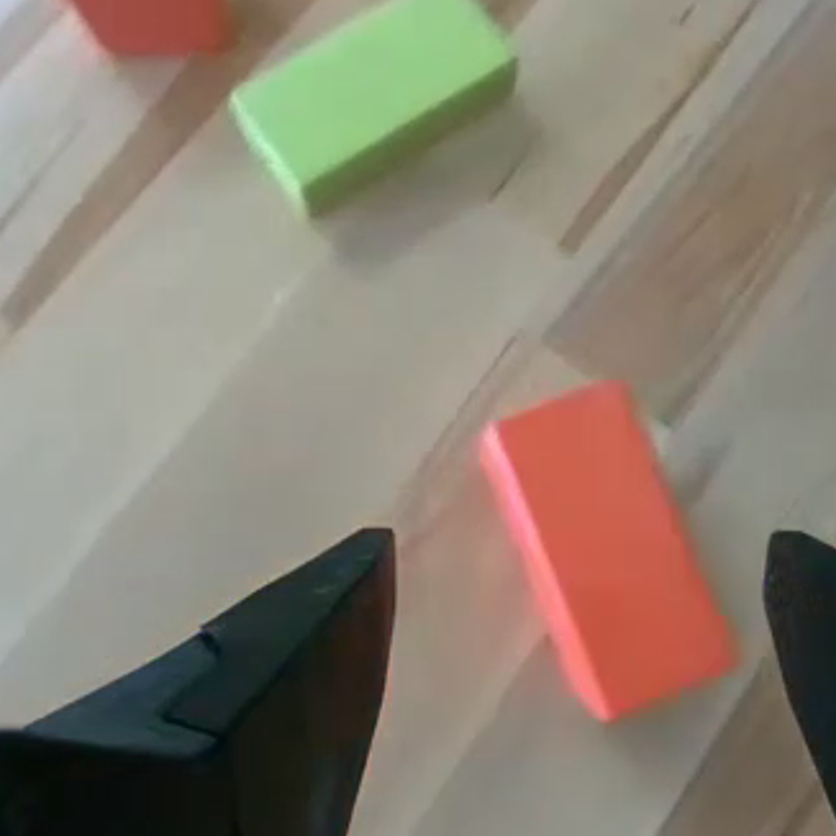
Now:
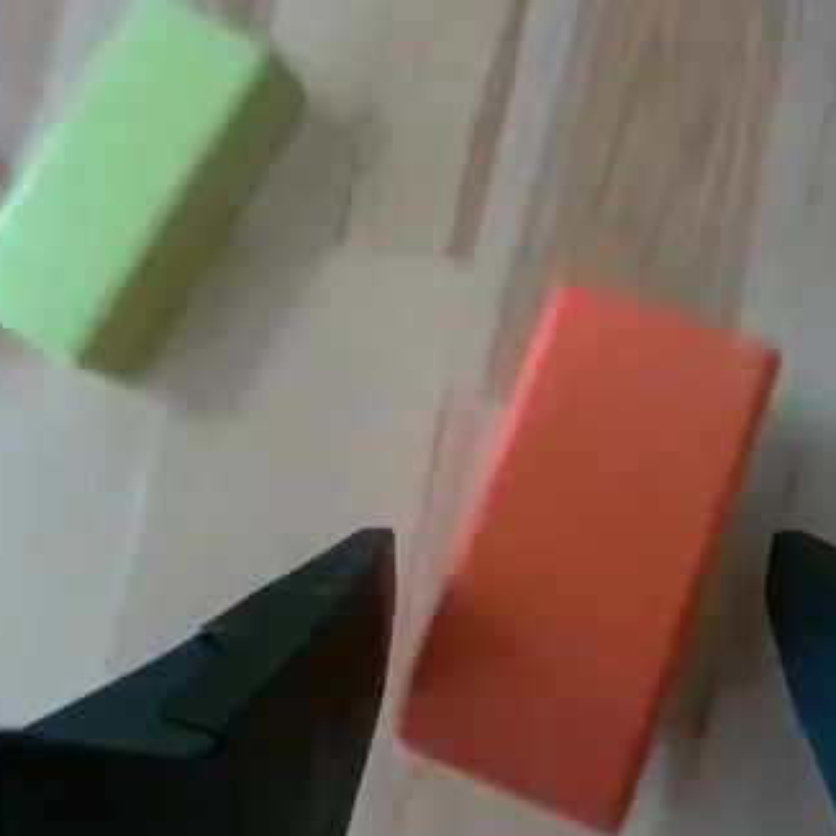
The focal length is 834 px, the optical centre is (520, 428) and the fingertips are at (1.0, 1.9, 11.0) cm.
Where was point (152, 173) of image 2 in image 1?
[402, 95]
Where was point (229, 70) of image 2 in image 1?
[479, 62]
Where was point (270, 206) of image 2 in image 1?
[455, 150]
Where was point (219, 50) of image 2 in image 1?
[475, 37]
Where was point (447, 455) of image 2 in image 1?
[500, 371]
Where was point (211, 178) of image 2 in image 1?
[431, 122]
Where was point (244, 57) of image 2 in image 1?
[495, 60]
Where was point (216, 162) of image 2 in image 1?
[443, 108]
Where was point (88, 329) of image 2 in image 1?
[316, 172]
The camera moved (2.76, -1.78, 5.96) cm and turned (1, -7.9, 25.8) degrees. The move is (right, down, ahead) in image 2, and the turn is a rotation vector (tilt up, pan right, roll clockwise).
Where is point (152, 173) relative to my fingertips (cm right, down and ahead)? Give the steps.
In image 1: (402, 95)
Lens distortion: small
Without the rotation = (402, 95) rotated by (-1, 7.9, -25.8) degrees = (388, 175)
Disparity in x = 388 − 152 = 236 px
Pixels from centre = 388 − 520 = -132 px
Depth = (focal length × move right − pixels from centre × move ahead) / disparity = (834 × 2.76 − (-132) × 5.96) / 236 = (2301.84 − (-786.72)) / 236 = 3088.56 / 236 = 13.1 cm
Right of the camera = (x − centre x) × depth / focal length = (152 − 520) × 13.1 / 834 = -5.8 cm
Down from the camera = (y − centre y) × depth / focal length = (173 − 428) × 13.1 / 834 = -4.0 cm
Offset = (right, down, depth) − fingertips = (-5.8, -4.0, 13.1) − (1.0, 1.9, 11.0) = (-6.8, -5.9, 2.1) cm
Between the fingers? no
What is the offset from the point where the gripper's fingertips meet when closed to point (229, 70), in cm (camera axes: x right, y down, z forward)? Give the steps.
In image 1: (479, 62)
Lens distortion: small
Without the rotation = (479, 62) rotated by (-1, 7.9, -25.8) degrees = (441, 111)
Disparity in x = 441 − 229 = 212 px
Pixels from centre = 441 − 520 = -79 px
Depth = (focal length × move right − pixels from centre × move ahead) / disparity = (834 × 2.76 − (-79) × 5.96) / 212 = (2301.84 − (-470.84)) / 212 = 2772.68 / 212 = 13.1 cm
Right of the camera = (x − centre x) × depth / focal length = (229 − 520) × 13.1 / 834 = -4.6 cm
Down from the camera = (y − centre y) × depth / focal length = (70 − 428) × 13.1 / 834 = -5.6 cm
Offset = (right, down, depth) − fingertips = (-4.6, -5.6, 13.1) − (1.0, 1.9, 11.0) = (-5.6, -7.5, 2.1) cm
Between the fingers? no
